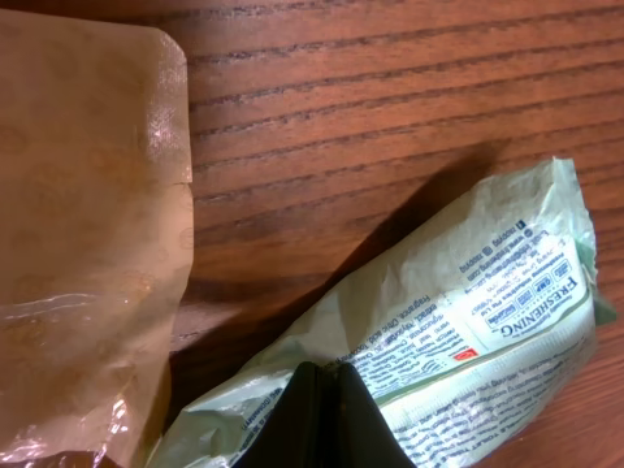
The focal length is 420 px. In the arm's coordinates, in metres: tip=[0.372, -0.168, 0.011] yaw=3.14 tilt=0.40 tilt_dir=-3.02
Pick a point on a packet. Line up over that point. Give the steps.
Packet: at (456, 320)
Where the gripper would land: (293, 334)
Error right in the picture ≈ 0.029 m
Error up in the picture ≈ 0.014 m
Picture right, in the arm's axes = (cos(yaw), sin(yaw)) = (cos(3.14), sin(3.14)) = (-1.000, 0.002)
Picture up, in the arm's axes = (-sin(yaw), cos(yaw)) = (-0.002, -1.000)
Move = error right · picture right + error up · picture up = 0.029 · (-1.000, 0.002) + 0.014 · (-0.002, -1.000) = (-0.029, -0.014) m
Target = tip + move = (0.372, -0.168) + (-0.029, -0.014) = (0.343, -0.182) m
Length of the move = √((-0.029)² + (-0.014)²) = 0.032 m
Lined up before moving (within 0.02 m)? 0.032 ≥ 0.02, so no
